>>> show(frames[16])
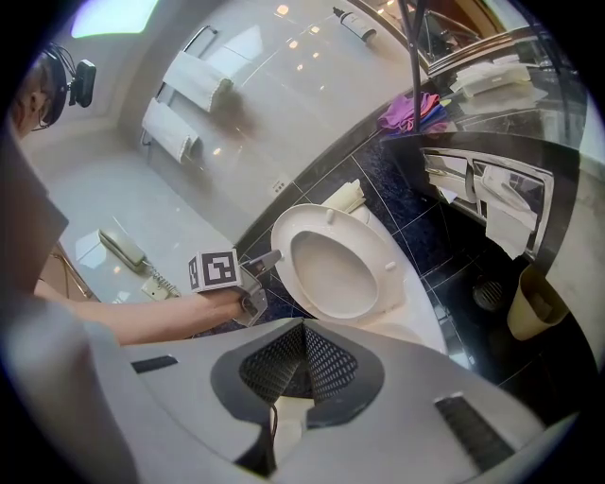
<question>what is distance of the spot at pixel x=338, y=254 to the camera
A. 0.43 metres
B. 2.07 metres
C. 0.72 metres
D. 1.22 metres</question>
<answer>A</answer>
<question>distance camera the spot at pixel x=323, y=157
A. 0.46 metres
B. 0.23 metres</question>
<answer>A</answer>
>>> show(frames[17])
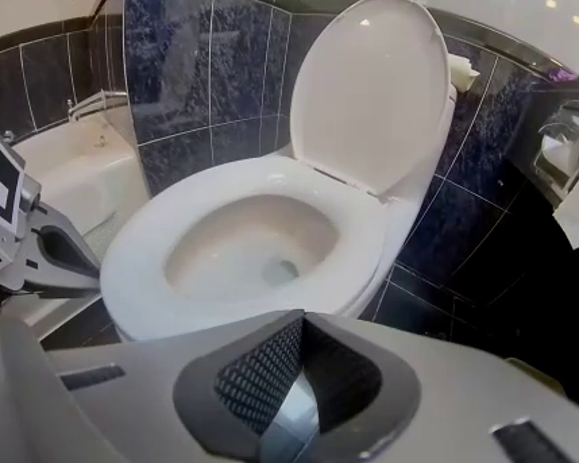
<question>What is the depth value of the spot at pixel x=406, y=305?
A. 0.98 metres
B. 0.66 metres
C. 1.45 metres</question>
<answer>B</answer>
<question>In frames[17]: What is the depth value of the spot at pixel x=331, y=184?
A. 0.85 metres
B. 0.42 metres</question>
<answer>B</answer>
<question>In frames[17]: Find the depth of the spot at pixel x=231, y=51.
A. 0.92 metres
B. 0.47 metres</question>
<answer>B</answer>
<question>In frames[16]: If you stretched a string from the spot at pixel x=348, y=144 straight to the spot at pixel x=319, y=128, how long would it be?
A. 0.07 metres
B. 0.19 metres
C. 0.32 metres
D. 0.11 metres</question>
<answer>D</answer>
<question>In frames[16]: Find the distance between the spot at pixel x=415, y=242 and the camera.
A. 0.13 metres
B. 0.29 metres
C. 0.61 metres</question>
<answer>C</answer>
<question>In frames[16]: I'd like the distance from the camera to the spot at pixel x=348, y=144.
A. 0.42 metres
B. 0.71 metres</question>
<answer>A</answer>
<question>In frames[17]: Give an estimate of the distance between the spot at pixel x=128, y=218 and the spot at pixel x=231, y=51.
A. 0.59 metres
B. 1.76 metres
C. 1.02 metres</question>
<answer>A</answer>
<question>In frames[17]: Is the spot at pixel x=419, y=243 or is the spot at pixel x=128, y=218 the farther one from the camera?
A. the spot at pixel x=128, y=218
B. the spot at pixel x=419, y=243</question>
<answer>B</answer>
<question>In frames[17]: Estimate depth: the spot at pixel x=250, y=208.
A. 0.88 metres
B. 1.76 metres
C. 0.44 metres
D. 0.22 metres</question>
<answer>C</answer>
